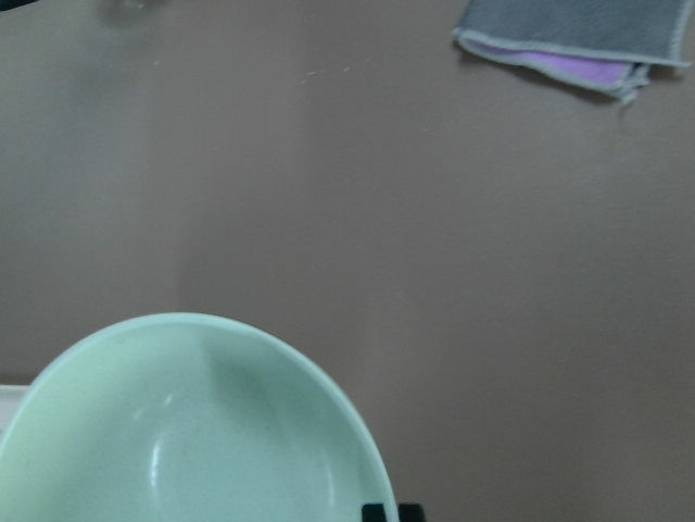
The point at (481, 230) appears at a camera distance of 12.3 in.
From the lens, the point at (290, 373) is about 8.4 in away.
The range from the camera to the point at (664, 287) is 10.9 in.
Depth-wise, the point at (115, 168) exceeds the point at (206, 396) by 7.9 in.
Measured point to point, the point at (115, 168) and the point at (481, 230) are 11.8 in apart.
